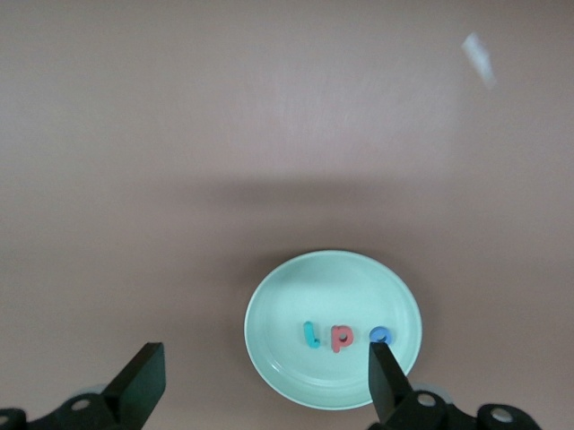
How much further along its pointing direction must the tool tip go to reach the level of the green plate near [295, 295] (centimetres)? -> 23.7 cm ahead.
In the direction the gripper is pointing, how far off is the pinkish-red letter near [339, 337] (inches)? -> Close to 9.4 in.
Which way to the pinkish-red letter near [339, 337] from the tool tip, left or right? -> Right, I think.
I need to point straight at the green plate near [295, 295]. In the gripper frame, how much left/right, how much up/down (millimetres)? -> The in-plane displacement from the gripper axis to the green plate near [295, 295] amounts to 17 mm to the right and 47 mm down.
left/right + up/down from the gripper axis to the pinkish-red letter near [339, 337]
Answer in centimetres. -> Move 6.8 cm to the right and 9.9 cm down.
